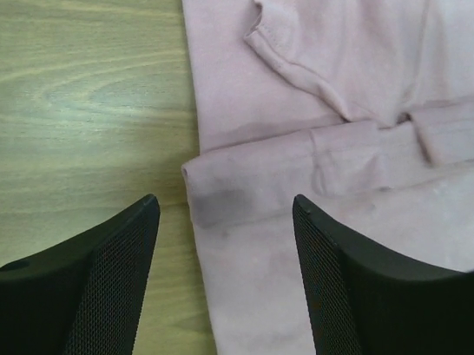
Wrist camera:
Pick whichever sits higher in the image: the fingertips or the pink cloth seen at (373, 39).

In the image, the pink cloth seen at (373, 39) appears higher than the fingertips.

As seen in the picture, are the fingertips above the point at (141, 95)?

No.

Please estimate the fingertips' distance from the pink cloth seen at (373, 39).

15.8cm in a straight line.

